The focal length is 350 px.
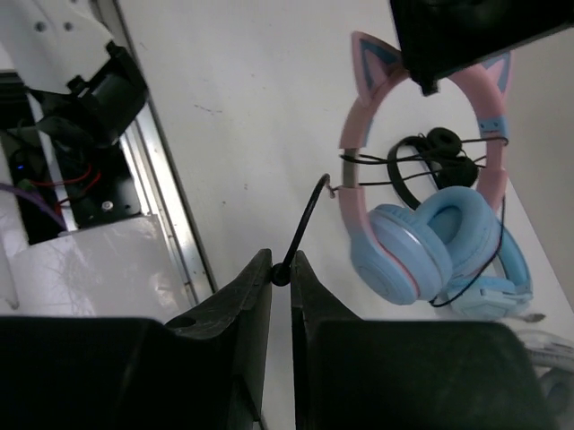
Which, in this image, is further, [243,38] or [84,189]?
[243,38]

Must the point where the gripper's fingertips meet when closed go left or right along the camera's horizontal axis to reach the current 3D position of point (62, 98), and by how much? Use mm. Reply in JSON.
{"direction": "left", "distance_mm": 184}

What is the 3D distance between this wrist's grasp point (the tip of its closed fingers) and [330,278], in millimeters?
367

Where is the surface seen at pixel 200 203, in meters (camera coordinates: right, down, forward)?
(-0.121, -0.011, 0.453)

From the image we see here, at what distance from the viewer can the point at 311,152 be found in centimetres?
55.5

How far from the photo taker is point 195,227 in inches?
17.40

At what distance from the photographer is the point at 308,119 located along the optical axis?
1.878 feet

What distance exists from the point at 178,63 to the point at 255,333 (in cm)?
51.8

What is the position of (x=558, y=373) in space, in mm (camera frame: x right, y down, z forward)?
(439, 268, 580)

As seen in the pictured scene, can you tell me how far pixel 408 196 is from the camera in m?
0.598

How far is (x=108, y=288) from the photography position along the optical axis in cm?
37.4

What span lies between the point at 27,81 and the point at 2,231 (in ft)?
0.540

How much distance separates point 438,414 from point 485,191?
1.136 feet

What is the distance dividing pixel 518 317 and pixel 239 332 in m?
0.748

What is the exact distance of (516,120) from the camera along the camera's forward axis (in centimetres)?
73.6

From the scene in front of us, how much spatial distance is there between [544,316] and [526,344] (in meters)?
0.191

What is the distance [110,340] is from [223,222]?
0.433m

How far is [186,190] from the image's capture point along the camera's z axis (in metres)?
0.449

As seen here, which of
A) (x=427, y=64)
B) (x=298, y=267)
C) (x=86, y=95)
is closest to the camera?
(x=298, y=267)

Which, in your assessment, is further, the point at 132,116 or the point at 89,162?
the point at 89,162

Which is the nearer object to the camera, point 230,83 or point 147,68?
point 147,68

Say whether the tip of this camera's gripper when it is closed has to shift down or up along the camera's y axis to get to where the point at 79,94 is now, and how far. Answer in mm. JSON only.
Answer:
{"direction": "up", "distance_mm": 114}

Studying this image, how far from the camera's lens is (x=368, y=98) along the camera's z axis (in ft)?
0.854

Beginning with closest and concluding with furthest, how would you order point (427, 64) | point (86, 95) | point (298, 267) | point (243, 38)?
point (298, 267)
point (427, 64)
point (86, 95)
point (243, 38)

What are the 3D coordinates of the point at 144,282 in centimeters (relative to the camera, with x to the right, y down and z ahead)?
(-16.7, 7.8, 39.1)

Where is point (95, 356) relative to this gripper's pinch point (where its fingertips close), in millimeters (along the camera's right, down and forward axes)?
(-12, -6, -118)

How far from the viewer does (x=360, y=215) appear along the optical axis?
271mm
